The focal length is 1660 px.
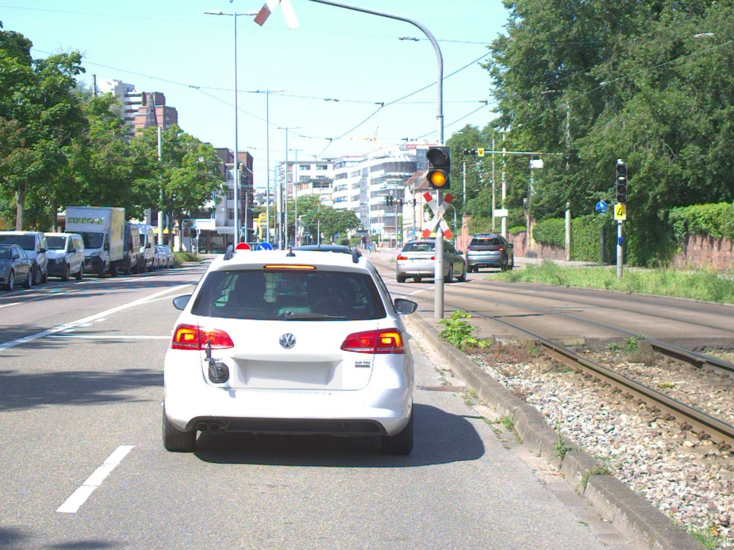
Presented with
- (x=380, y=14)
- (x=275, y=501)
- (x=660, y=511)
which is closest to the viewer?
(x=660, y=511)

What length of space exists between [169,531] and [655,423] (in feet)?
20.7

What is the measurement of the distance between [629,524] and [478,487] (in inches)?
64.8

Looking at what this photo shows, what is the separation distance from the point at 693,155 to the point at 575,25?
760cm

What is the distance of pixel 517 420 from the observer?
555 inches

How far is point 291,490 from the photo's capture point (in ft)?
33.2

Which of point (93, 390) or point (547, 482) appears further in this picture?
point (93, 390)

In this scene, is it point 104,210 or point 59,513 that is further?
point 104,210

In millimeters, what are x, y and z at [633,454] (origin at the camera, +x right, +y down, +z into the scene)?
(1882, 1261, 11799)

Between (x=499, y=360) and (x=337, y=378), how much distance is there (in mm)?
9858

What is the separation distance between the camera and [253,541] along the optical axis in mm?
8379

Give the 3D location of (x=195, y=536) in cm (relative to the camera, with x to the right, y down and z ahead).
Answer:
(-87, 132, 845)

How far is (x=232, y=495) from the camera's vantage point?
9933 millimetres

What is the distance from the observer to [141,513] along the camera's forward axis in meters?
9.13

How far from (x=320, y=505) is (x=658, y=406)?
6316mm

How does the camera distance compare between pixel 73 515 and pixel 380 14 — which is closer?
pixel 73 515

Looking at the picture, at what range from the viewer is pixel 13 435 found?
12661 mm

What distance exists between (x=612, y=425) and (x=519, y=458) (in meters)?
2.20

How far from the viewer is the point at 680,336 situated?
78.4ft

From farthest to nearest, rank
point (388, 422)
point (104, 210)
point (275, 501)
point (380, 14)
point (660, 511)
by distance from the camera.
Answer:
point (104, 210) → point (380, 14) → point (388, 422) → point (275, 501) → point (660, 511)

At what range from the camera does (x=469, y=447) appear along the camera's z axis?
12664mm

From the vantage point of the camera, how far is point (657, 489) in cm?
1008

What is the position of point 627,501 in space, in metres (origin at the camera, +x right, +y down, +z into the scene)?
(1.43, 1.23, 9.19)
